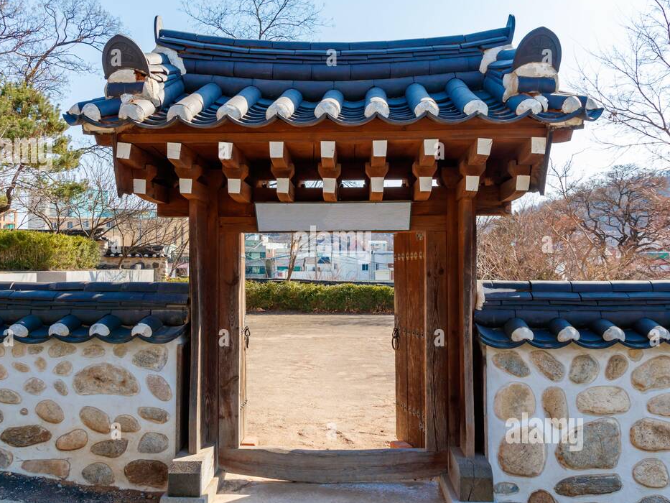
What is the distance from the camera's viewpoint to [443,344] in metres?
3.71

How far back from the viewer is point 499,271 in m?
12.1

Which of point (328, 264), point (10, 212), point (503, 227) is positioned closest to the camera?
point (503, 227)

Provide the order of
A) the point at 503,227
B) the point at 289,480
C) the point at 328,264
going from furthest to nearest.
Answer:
the point at 328,264
the point at 503,227
the point at 289,480

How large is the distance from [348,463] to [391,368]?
6711 millimetres

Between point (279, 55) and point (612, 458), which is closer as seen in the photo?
point (612, 458)

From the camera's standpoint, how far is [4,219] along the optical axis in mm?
20475

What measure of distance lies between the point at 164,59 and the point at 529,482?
3995mm

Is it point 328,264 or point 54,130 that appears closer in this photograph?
point 54,130

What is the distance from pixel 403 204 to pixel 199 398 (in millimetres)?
2003

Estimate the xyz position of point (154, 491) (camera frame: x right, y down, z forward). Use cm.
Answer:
(-128, 170, 345)

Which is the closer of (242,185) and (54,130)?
(242,185)

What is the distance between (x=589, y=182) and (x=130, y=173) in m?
13.1

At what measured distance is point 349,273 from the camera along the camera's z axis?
44840 mm

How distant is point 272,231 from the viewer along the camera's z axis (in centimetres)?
361

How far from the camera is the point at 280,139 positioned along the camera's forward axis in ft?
9.76

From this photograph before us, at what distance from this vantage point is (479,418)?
3.43 metres

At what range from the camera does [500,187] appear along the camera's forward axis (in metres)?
3.61

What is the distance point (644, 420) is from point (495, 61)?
274 centimetres

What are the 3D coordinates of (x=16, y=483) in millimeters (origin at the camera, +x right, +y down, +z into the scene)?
(-2256, 1640, 3439)

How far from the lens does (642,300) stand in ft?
11.3

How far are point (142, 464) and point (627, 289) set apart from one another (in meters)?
3.67

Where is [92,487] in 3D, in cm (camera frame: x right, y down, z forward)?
(-174, 169, 348)
